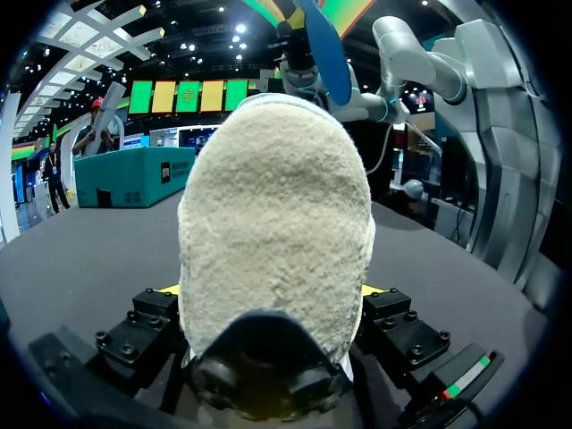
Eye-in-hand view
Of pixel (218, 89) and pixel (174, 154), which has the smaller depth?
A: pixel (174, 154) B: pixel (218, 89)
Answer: A
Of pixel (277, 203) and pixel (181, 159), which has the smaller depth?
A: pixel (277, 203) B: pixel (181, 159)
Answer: A
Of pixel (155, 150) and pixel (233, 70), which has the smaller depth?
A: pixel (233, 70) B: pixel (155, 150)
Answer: B
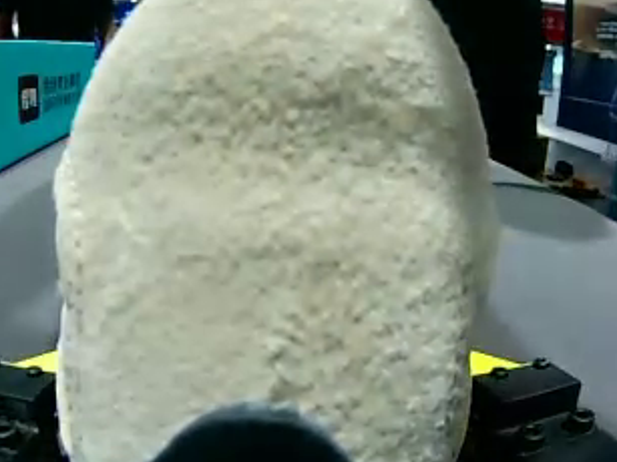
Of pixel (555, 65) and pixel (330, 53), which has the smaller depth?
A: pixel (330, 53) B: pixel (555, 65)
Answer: A
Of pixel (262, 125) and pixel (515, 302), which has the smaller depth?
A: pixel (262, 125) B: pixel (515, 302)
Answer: A
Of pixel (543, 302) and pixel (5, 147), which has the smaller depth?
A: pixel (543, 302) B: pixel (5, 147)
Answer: A
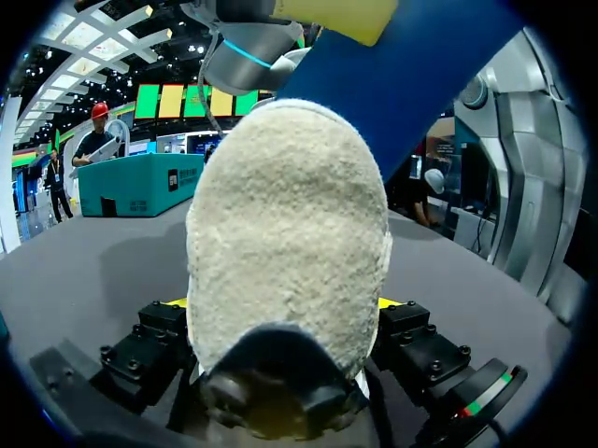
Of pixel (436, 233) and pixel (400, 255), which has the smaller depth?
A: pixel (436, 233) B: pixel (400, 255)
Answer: B
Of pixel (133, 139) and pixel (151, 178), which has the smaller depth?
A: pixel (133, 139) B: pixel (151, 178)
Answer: B
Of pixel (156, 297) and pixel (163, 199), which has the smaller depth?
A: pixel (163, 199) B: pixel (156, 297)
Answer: B
